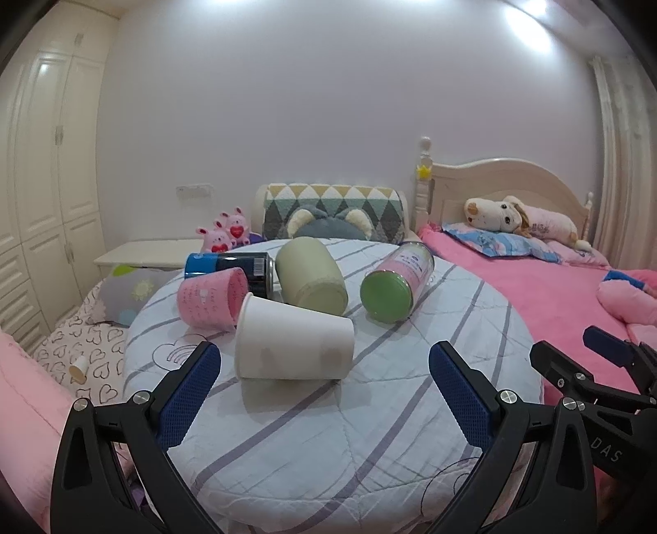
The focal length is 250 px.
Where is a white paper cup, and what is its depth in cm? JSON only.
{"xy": [286, 341], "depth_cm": 17.4}
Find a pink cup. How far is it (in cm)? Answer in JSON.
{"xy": [210, 299], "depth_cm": 23.1}
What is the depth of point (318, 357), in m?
0.179
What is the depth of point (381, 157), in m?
1.211
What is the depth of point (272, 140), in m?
1.185
